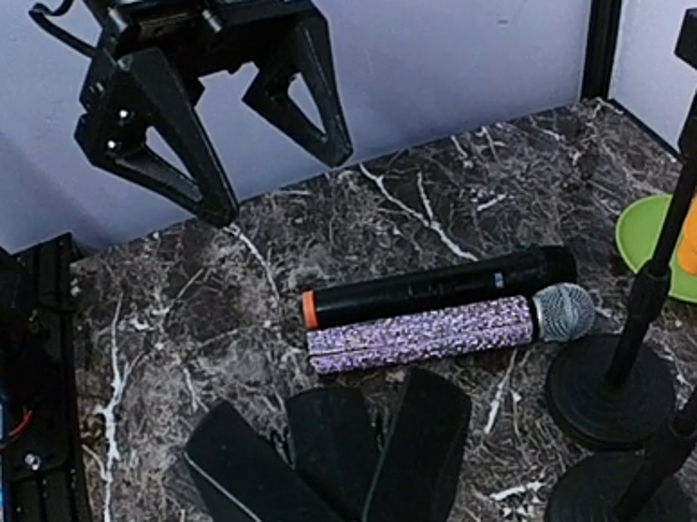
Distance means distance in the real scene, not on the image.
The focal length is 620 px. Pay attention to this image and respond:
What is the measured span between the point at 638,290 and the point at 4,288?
47.0cm

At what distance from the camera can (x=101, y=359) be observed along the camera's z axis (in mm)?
554

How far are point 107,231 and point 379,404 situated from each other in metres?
0.420

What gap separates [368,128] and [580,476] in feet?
1.599

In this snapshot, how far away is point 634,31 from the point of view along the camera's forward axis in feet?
2.310

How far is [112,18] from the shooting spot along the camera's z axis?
24.2 centimetres

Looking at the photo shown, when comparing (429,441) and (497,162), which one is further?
(497,162)

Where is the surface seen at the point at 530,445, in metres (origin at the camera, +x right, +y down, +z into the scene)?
(0.137, 0.140, 0.440)

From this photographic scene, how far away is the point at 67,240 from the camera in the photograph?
68.6 centimetres

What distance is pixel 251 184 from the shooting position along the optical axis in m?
0.736

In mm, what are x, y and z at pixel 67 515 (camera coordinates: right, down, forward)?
(-235, 202, 441)

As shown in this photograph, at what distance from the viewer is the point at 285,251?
62.3 cm

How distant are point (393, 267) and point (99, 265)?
1.061 feet

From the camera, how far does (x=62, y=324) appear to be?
0.584m

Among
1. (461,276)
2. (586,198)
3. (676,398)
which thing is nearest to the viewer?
(676,398)

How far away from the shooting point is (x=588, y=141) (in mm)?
700

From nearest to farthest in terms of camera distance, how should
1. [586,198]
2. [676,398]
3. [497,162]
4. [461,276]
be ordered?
[676,398] → [461,276] → [586,198] → [497,162]

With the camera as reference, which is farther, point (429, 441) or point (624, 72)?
point (624, 72)

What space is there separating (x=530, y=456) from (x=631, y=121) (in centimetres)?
49.2

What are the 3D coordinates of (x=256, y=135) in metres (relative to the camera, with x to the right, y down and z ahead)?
(-0.106, -0.143, 0.696)

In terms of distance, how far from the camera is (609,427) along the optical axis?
423 mm

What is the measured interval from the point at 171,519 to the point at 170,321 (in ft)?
0.663
